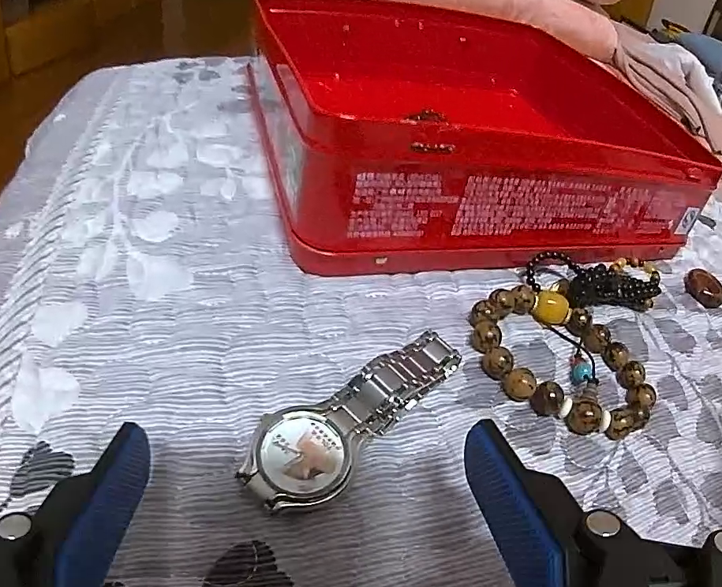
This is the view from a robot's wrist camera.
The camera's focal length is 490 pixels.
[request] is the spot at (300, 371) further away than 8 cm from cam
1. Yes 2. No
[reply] 1. Yes
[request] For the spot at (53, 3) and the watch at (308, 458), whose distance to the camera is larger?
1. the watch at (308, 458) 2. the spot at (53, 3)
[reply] 2. the spot at (53, 3)
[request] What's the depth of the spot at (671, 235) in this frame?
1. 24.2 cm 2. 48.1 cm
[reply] 1. 24.2 cm
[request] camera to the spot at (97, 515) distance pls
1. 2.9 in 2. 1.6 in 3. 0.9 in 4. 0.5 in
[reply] 1. 2.9 in
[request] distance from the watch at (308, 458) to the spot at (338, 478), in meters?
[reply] 0.010 m.
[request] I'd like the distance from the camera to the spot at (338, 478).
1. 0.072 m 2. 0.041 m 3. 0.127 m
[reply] 3. 0.127 m
